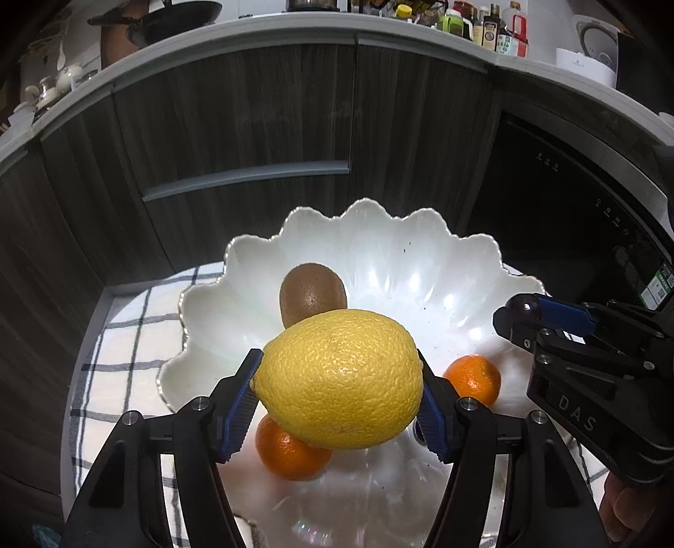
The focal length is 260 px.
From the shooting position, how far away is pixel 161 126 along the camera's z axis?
1.408 ft

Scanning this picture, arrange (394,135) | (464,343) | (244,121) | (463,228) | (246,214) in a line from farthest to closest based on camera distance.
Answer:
(463,228), (246,214), (394,135), (244,121), (464,343)

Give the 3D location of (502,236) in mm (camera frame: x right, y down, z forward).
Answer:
(469, -139, 600)

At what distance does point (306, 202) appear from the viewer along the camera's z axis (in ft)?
2.219

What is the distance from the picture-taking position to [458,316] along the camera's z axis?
8.65 inches

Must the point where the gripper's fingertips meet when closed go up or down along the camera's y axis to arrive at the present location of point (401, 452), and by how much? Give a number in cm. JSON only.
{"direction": "down", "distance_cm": 8.1}

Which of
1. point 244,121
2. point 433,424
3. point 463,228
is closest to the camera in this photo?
point 433,424

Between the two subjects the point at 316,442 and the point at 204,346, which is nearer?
the point at 316,442

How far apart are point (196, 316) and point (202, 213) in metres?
0.593

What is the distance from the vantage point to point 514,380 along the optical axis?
0.535 feet

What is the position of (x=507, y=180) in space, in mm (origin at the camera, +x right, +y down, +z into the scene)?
(457, -280, 526)

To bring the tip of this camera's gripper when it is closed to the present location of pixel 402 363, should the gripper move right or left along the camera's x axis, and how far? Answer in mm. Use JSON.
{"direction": "right", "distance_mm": 22}

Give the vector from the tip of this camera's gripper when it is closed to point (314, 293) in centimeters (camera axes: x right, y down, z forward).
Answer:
(-1.3, -3.0, 4.6)

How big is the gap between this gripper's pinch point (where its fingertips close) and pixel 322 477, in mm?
93

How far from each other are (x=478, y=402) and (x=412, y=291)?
0.178 m

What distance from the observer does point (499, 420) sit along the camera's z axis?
0.205 ft

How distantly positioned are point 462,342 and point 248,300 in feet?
0.617

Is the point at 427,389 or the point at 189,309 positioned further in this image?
the point at 189,309

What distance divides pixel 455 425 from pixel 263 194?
0.676 metres

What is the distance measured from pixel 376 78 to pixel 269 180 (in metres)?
0.370

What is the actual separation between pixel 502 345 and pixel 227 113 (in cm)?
65.0

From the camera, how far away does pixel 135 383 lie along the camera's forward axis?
175 millimetres

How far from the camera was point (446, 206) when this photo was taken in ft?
2.439

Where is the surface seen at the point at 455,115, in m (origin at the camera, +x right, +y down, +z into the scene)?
(0.317, -0.447, 0.515)

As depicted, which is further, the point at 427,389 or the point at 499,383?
the point at 499,383

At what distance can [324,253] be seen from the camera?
23.6 centimetres

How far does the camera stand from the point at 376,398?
70 millimetres
